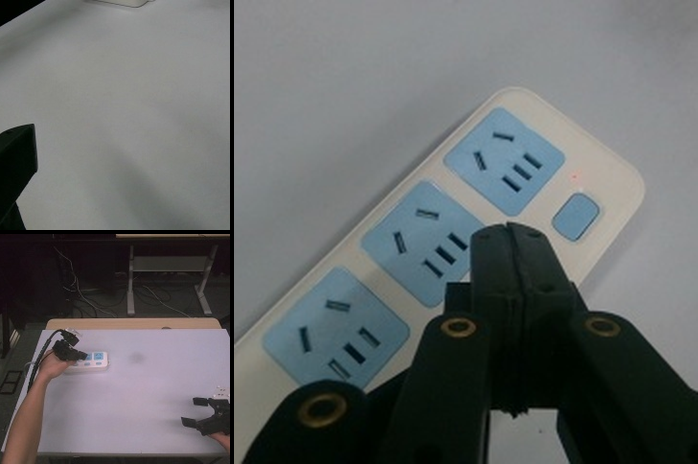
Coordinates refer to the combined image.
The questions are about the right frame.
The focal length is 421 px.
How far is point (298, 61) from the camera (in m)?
0.20
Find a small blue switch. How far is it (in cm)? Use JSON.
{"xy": [577, 213], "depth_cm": 14.9}
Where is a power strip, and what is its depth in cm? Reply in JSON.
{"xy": [443, 262], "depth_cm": 13.9}
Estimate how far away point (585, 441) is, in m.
0.07
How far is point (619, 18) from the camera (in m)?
0.22
